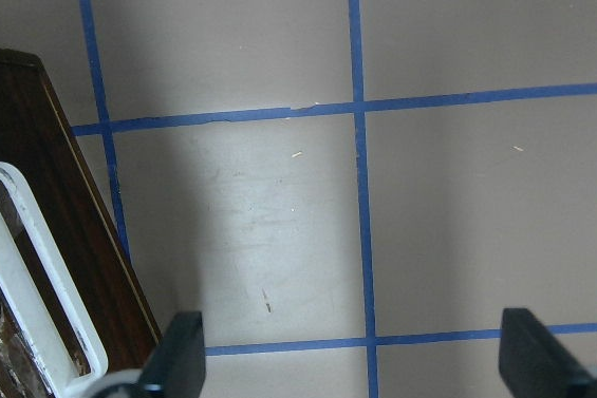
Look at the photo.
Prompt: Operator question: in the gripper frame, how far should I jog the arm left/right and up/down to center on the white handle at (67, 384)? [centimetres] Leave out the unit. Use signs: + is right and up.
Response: (-18.4, -12.1)

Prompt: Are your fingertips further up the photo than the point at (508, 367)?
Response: Yes

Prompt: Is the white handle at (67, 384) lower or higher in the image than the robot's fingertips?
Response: Lower

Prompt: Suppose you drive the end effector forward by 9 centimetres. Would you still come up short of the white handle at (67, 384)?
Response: Yes

